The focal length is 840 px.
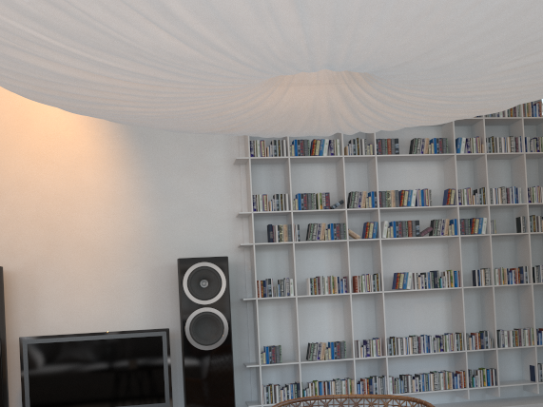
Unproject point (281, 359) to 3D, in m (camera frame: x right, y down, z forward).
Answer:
(0.06, 0.94, 5.01)

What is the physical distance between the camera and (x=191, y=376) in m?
4.82

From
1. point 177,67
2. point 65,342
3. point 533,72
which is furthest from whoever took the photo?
point 65,342

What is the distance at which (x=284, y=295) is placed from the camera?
5055mm

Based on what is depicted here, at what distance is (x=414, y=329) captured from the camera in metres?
5.33

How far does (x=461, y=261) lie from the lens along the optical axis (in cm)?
518

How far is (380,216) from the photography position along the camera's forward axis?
5.39 m

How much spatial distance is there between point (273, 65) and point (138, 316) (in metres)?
3.98

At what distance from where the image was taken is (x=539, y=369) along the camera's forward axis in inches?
204

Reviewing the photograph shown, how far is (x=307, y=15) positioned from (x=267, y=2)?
61 millimetres

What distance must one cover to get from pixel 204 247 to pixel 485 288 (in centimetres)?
181

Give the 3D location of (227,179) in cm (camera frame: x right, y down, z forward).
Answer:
(-27, -15, 530)

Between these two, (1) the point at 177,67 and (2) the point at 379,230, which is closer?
(1) the point at 177,67

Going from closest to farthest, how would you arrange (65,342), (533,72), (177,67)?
1. (177,67)
2. (533,72)
3. (65,342)

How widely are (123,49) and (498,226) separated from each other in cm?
453

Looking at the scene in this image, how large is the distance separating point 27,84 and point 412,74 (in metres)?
0.69

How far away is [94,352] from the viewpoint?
4.90 metres

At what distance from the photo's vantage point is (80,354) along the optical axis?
4891mm

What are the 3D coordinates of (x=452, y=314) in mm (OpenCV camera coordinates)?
(1175, 719, 5365)

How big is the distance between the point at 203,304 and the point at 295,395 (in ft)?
2.56

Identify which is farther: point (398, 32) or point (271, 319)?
point (271, 319)

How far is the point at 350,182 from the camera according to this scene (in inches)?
212

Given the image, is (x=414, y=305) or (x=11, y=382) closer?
(x=11, y=382)
